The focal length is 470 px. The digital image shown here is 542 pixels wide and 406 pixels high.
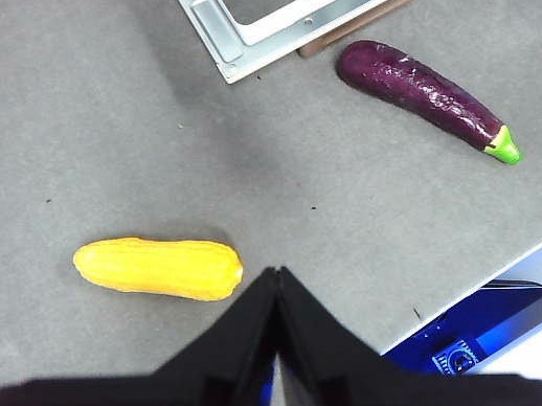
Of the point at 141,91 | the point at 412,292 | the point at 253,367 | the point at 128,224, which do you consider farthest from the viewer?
the point at 141,91

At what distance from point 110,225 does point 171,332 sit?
0.350 ft

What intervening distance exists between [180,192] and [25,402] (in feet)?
1.208

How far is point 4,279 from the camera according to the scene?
0.413 metres

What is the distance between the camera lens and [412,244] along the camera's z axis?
1.278 feet

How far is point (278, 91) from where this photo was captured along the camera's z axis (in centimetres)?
43.5

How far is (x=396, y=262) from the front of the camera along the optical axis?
38.7cm

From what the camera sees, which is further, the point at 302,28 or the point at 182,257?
the point at 302,28

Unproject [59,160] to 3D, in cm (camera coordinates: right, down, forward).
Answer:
(-19.3, -3.9, 43.6)

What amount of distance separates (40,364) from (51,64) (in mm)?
276

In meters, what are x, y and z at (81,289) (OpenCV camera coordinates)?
(-0.159, 0.072, 0.404)

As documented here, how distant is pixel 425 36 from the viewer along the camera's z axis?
436 millimetres

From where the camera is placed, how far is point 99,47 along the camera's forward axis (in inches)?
18.24

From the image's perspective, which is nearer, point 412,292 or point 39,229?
point 412,292

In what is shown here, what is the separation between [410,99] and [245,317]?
1.122ft

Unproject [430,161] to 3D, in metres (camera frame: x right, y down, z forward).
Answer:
(0.137, -0.036, 0.405)

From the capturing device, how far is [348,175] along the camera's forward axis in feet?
1.341

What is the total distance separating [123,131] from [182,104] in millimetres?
59

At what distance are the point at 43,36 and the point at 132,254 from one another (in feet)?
0.859

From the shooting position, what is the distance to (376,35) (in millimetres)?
440

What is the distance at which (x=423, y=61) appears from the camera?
1.410 feet

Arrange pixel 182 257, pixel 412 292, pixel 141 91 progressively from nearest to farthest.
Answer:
pixel 182 257, pixel 412 292, pixel 141 91

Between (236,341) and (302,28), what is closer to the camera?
(236,341)
